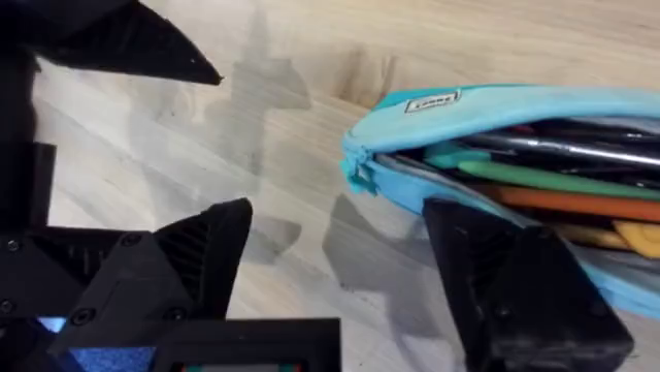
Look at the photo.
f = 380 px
- deeper object, the wooden table at x=310, y=62 vs the orange pen at x=588, y=203: The wooden table.
- distance camera to the green pen at x=557, y=179: 8 inches.
- depth reading for the spot at x=455, y=36: 11 inches.
